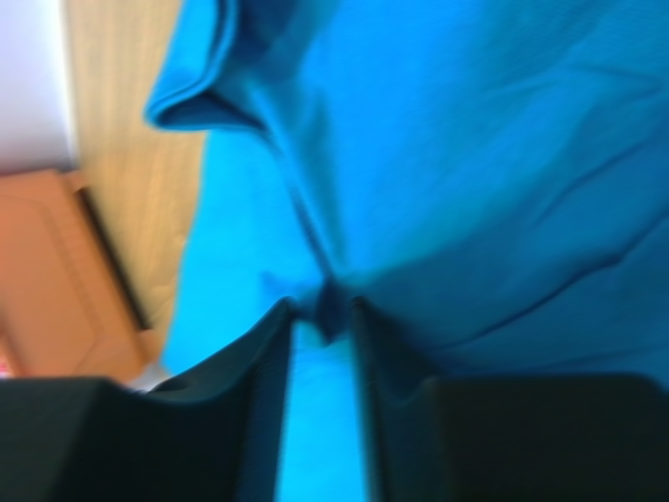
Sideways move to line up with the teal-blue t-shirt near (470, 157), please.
3.7cm to the right.
